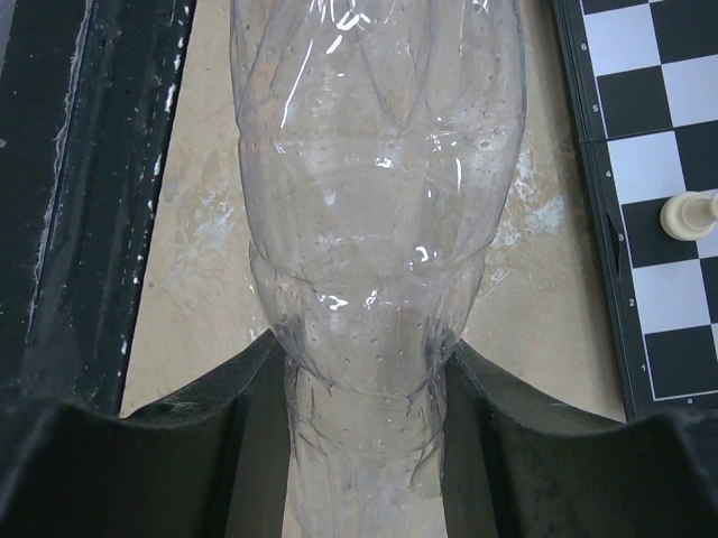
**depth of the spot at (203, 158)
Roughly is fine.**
I'd say 27cm.

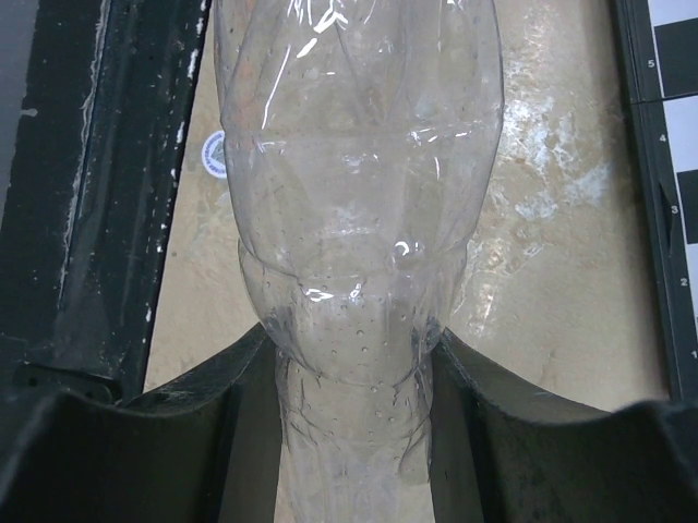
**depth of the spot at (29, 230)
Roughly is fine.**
I'd say 27cm.

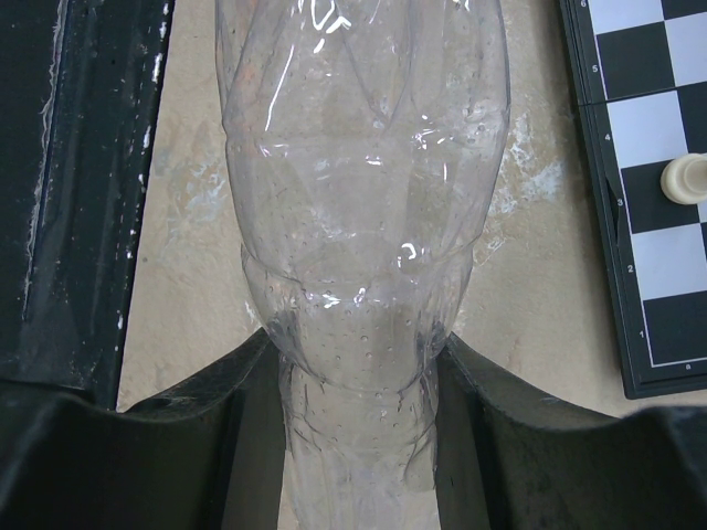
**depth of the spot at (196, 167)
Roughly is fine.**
I'd say 27cm.

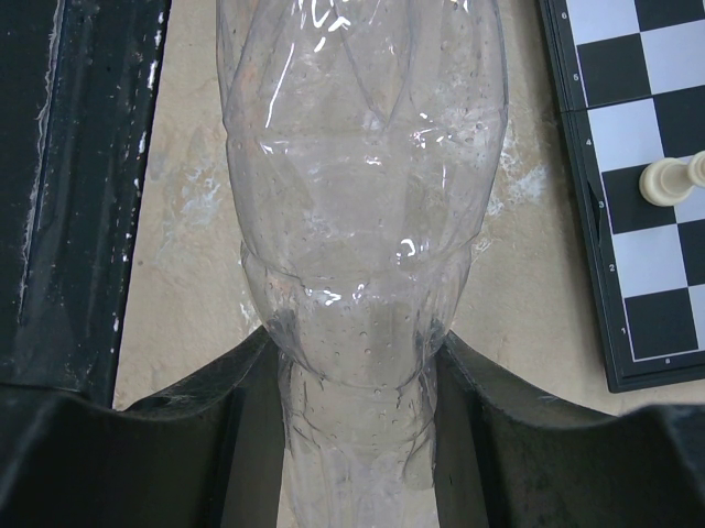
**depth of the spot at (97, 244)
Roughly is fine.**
I'd say 27cm.

